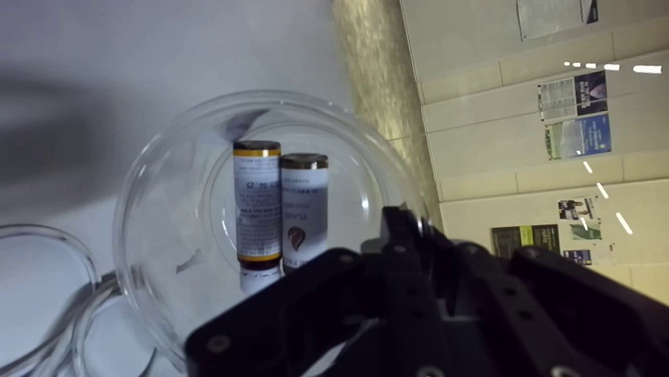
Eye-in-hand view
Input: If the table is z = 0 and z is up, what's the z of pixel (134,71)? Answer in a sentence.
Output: It's 0.000 metres up.
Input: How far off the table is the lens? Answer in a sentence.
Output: It's 0.365 metres up.
